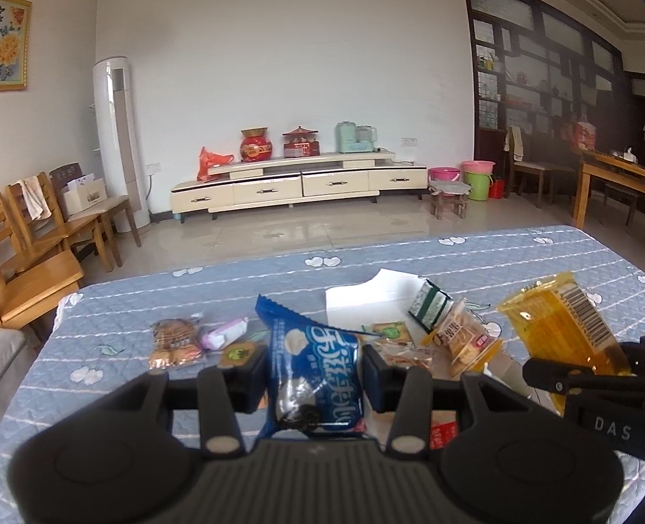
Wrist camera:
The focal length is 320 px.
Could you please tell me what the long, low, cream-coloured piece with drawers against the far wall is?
It is a low cabinet, like a TV stand.

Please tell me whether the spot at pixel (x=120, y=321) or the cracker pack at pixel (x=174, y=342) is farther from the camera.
the spot at pixel (x=120, y=321)

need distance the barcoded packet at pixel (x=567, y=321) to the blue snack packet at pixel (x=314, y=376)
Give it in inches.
5.8 inches

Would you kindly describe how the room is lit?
The room is lit with soft, fairly even indoor light.

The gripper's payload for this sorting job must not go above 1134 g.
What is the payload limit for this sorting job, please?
1134 g

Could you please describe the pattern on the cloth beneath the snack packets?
It has pale wavy lines running across it and scattered white heart shapes.

